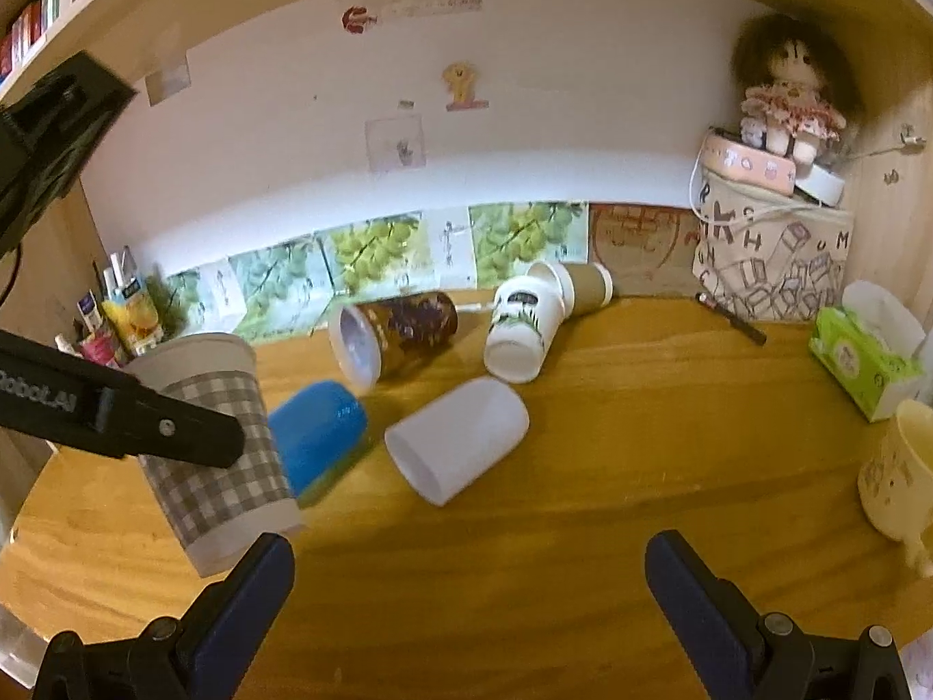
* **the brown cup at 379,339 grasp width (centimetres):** 7
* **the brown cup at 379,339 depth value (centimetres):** 36
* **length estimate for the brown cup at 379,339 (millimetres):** 132
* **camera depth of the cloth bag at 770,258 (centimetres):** 37
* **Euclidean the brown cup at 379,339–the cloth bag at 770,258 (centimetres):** 44
